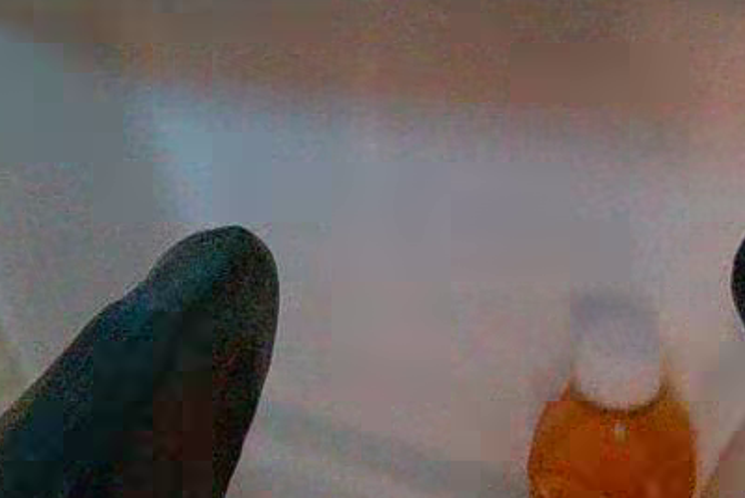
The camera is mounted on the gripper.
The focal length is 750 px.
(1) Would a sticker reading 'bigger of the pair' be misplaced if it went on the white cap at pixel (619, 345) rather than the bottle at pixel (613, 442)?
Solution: yes
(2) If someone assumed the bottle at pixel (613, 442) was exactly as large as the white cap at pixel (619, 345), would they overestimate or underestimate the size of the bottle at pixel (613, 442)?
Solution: underestimate
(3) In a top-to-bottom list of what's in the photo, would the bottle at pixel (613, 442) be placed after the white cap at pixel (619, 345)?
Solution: yes
